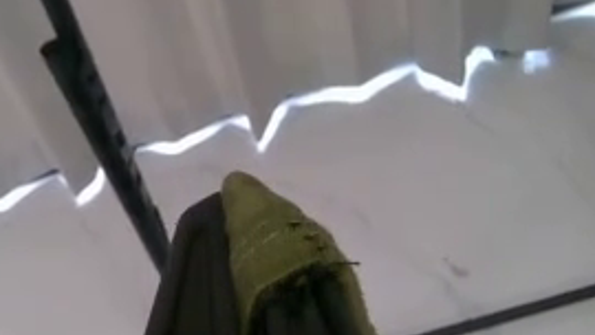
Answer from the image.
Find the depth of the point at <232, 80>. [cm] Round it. 147cm
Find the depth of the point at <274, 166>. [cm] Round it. 150cm
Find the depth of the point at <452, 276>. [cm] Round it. 124cm
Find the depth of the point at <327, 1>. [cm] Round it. 144cm
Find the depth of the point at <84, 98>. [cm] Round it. 59cm
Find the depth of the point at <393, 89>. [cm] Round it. 160cm
